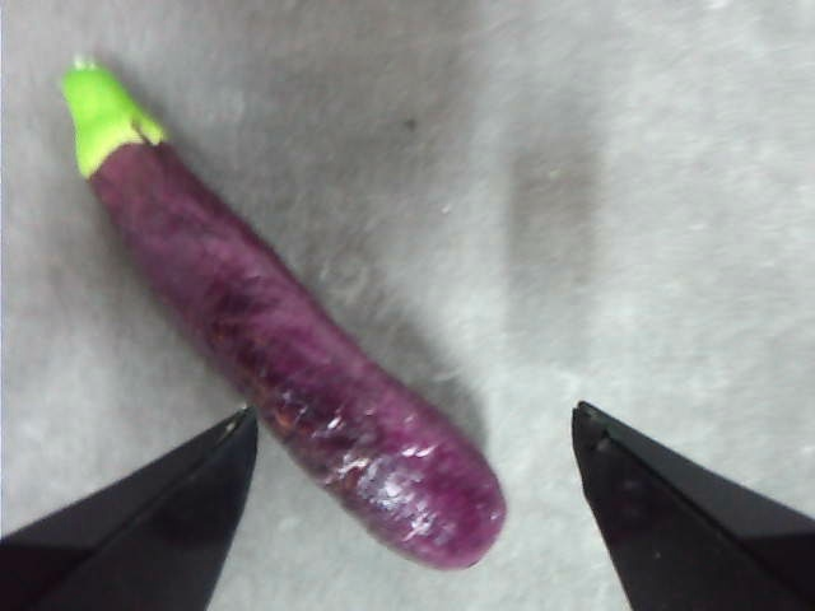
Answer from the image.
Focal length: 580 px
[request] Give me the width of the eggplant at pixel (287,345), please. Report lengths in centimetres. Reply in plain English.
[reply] Edge to edge, the eggplant at pixel (287,345) spans 3.0cm.
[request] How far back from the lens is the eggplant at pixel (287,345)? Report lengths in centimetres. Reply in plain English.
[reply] The distance from the camera to the eggplant at pixel (287,345) is 14.9cm.
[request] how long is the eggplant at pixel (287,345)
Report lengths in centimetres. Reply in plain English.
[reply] The physical length of the eggplant at pixel (287,345) comes to roughly 15.7cm.
